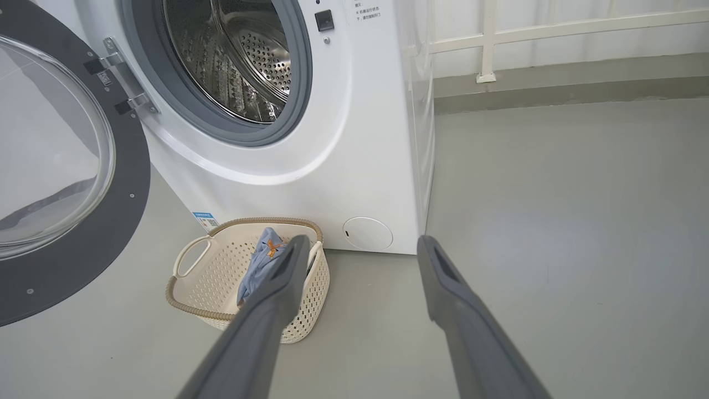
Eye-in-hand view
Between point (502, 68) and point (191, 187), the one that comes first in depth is point (191, 187).
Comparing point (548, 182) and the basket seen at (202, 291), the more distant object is point (548, 182).
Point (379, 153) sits 41.3 centimetres from the camera.
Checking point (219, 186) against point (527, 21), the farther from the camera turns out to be point (527, 21).
